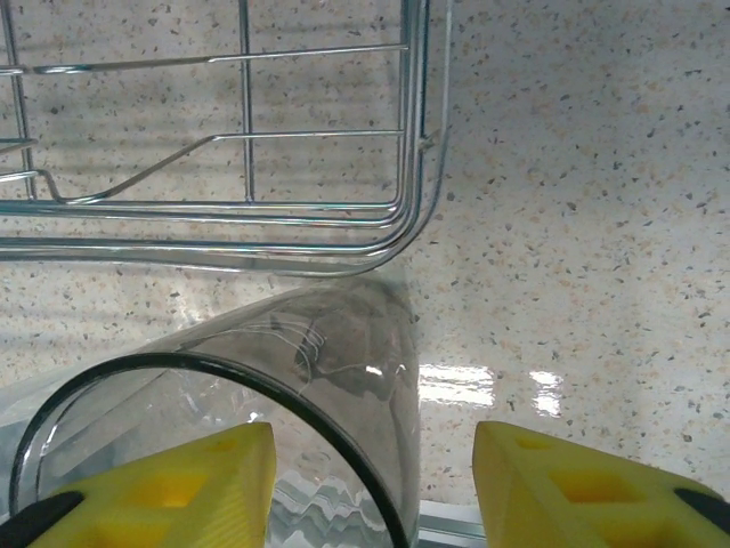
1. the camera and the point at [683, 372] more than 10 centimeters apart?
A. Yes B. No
A
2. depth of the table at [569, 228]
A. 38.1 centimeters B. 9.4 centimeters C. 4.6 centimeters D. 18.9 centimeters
D
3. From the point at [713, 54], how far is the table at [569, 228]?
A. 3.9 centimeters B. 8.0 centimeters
B
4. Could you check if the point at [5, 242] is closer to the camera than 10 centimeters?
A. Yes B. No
B
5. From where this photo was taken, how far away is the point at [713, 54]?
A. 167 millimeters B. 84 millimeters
A
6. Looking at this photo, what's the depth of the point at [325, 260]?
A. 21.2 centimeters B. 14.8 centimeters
A
